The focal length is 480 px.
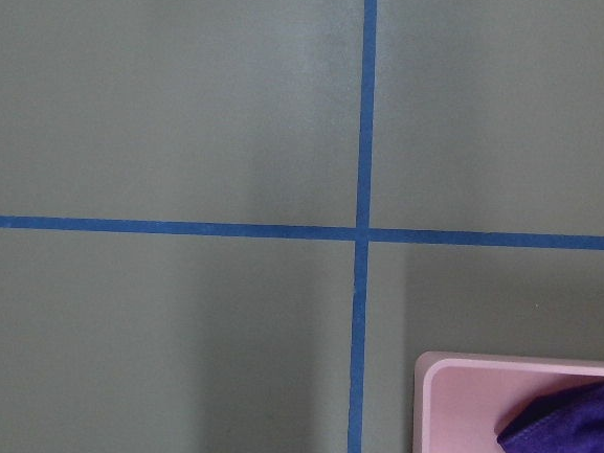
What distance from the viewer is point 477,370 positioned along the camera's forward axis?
13.63 inches

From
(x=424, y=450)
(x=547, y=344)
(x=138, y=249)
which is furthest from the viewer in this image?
(x=138, y=249)

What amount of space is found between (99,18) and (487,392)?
0.429m

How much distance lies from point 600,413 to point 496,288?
10.0cm

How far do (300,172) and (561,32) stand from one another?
0.226 meters

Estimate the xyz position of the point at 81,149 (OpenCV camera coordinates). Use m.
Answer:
(-0.182, -0.064, 0.398)

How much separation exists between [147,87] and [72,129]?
0.071 metres

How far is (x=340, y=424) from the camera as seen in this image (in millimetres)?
353

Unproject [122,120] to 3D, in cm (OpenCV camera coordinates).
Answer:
(-14.7, -8.7, 39.8)

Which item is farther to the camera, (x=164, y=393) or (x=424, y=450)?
(x=164, y=393)

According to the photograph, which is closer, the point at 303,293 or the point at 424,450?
the point at 424,450

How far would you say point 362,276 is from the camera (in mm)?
365

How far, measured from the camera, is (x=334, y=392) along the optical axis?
0.356 m

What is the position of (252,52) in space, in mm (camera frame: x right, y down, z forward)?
(-40, -142, 394)

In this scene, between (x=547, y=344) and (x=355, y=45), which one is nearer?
(x=547, y=344)

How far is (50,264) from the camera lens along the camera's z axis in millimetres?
390

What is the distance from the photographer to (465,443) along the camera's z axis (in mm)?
342

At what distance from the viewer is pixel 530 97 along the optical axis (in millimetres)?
368

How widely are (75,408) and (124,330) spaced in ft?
0.230

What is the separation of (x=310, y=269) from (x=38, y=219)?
0.227 metres

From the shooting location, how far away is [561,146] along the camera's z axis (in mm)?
361

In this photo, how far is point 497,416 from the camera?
342 millimetres

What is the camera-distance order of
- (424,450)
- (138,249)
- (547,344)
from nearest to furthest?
(424,450), (547,344), (138,249)
